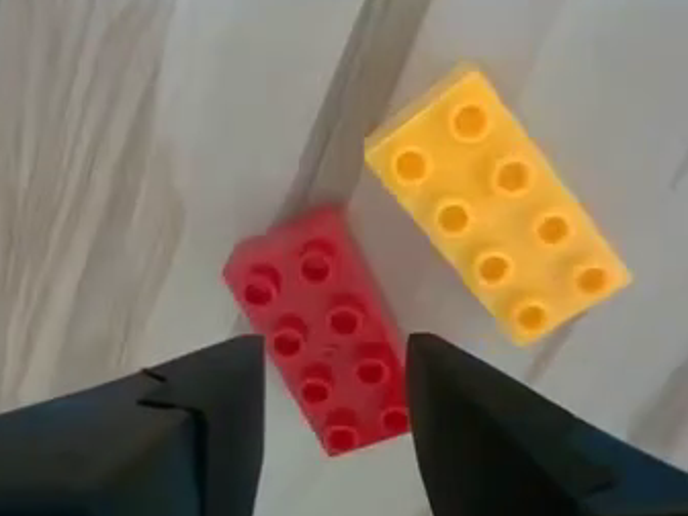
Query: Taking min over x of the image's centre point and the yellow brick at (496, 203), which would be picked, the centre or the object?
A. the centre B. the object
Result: A. the centre
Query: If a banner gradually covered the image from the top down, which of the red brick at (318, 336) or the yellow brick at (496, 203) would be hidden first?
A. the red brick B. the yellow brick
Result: B. the yellow brick
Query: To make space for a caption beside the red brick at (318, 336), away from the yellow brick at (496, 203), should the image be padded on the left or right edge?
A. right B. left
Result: B. left
